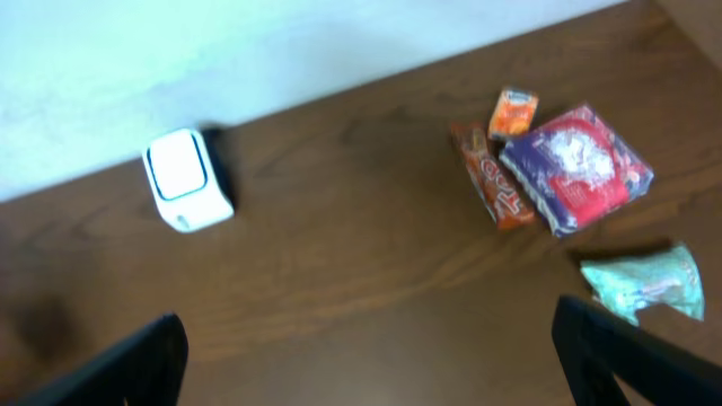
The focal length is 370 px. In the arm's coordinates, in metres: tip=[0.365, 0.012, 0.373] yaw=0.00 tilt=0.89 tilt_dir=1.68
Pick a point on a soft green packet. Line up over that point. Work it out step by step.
Soft green packet: at (635, 282)
Going straight down, the gripper lands at: (403, 370)
Gap right in the picture ≈ 0.258 m
Gap up in the picture ≈ 0.085 m
Picture right, in the arm's axes = (cos(yaw), sin(yaw)) = (cos(0.00), sin(0.00)) = (1.000, 0.000)
Picture up, in the arm's axes = (-sin(yaw), cos(yaw)) = (0.000, 1.000)
Move = gap right × picture right + gap up × picture up = 0.258 × (1.000, 0.000) + 0.085 × (0.000, 1.000) = (0.258, 0.085) m
Goal = tip + move = (0.365, 0.012) + (0.258, 0.085) = (0.623, 0.097) m
Length of the move = √(0.258² + 0.085²) = 0.272 m
Lined up before moving (within 0.02 m)? 0.272 ≥ 0.02, so no
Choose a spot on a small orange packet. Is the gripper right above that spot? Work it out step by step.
Small orange packet: at (512, 214)
Going straight down, the gripper lands at: (403, 370)
Gap right in the picture ≈ 0.147 m
Gap up in the picture ≈ 0.177 m
Picture right, in the arm's axes = (cos(yaw), sin(yaw)) = (cos(0.00), sin(0.00)) = (1.000, 0.000)
Picture up, in the arm's axes = (-sin(yaw), cos(yaw)) = (0.000, 1.000)
Move = gap right × picture right + gap up × picture up = 0.147 × (1.000, 0.000) + 0.177 × (0.000, 1.000) = (0.147, 0.177) m
Goal = tip + move = (0.365, 0.012) + (0.147, 0.177) = (0.512, 0.189) m
Length of the move = √(0.147² + 0.177²) = 0.230 m
Lined up (within 0.02 m)? 0.230 ≥ 0.02, so no
